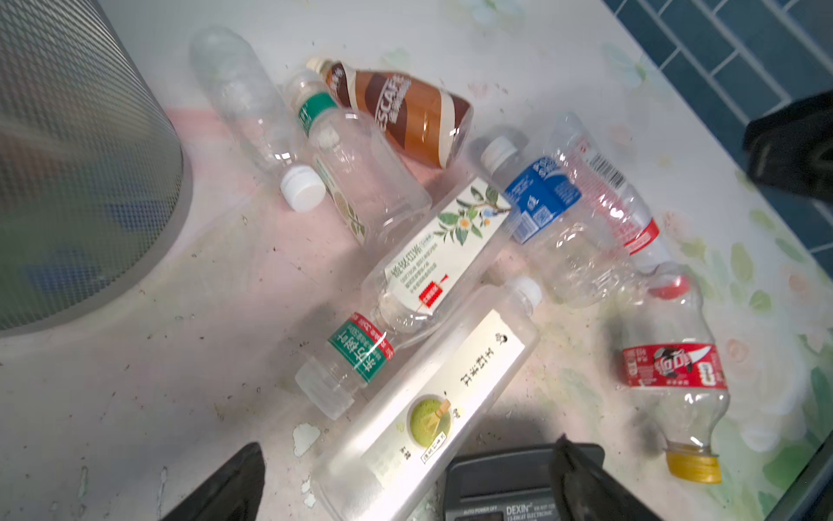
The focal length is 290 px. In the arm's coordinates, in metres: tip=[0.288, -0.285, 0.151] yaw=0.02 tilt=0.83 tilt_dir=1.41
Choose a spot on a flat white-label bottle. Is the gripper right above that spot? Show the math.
Flat white-label bottle: at (433, 406)
Going straight down, the gripper lands at: (373, 429)
Error right in the image ~ 0.035 m
Error up in the image ~ 0.011 m
Image right, in the arm's axes = (cos(yaw), sin(yaw)) = (cos(0.02), sin(0.02)) = (1.000, 0.020)
Image up, in the arm's axes = (-sin(yaw), cos(yaw)) = (-0.020, 1.000)
Move = error right * image right + error up * image up = 0.035 * (1.000, 0.020) + 0.011 * (-0.020, 1.000) = (0.035, 0.012) m
New position = tip + move = (0.288, -0.285) + (0.035, 0.012) = (0.323, -0.273) m
Length of the move = sqrt(0.035**2 + 0.012**2) = 0.037 m
Lined up (within 0.02 m)? 0.037 >= 0.02, so no
